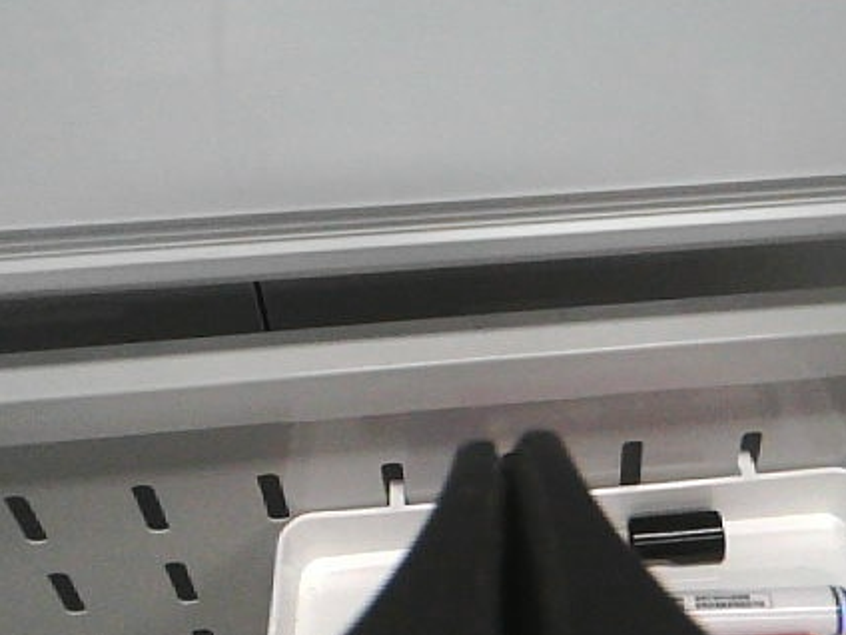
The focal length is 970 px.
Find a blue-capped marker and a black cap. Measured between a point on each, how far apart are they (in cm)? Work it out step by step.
Blue-capped marker: pixel (759, 602), depth ≈ 30.9 cm
Black cap: pixel (677, 538), depth ≈ 33.2 cm
Offset across the image ≈ 2.5 cm
Depth offset = 33.2 − 30.9 = 2.3 cm
Distance = √(offset across the image² + depth offset²) = √(2.5² + 2.3²) = 3.4 cm
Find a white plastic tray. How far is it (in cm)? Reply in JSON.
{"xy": [350, 554], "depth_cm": 32.5}
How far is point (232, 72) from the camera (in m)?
0.228
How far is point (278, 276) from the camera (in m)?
0.257
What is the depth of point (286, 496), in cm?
33.1
